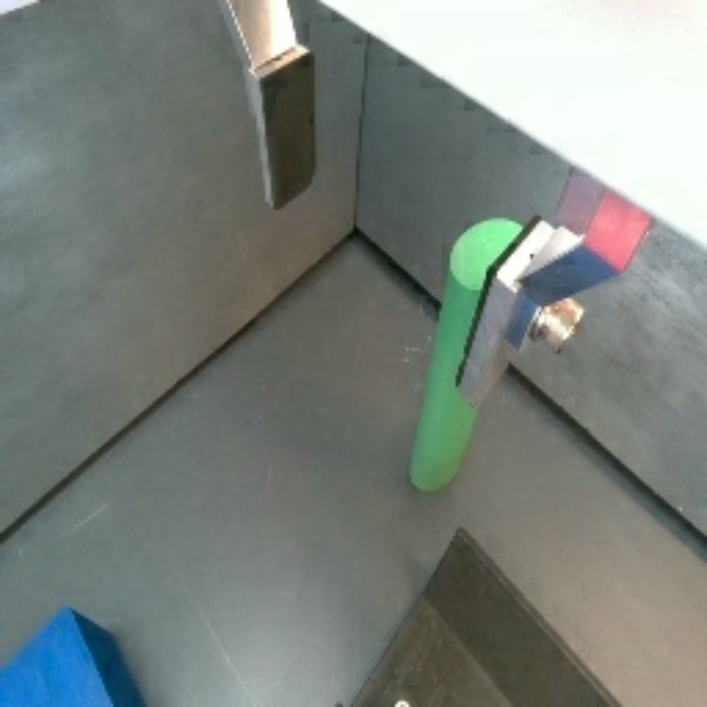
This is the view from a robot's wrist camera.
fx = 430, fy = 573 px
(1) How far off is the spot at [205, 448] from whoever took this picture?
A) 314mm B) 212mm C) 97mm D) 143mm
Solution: A
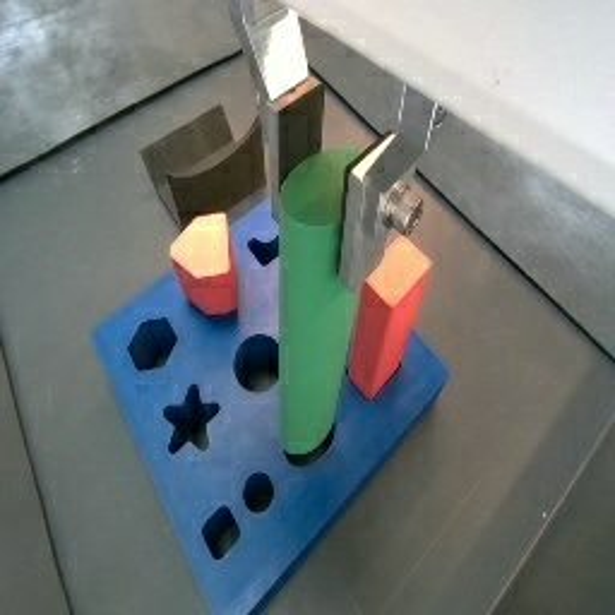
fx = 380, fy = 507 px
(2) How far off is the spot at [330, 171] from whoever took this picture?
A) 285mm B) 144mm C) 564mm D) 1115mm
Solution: B
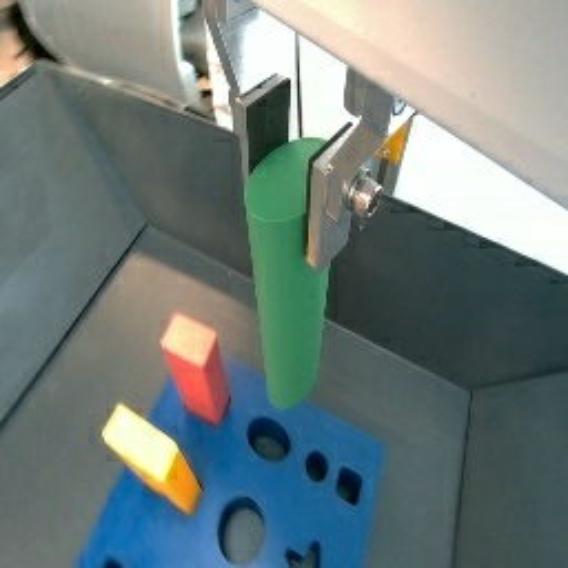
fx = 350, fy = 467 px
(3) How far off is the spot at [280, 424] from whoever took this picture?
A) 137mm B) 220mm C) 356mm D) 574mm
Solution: C
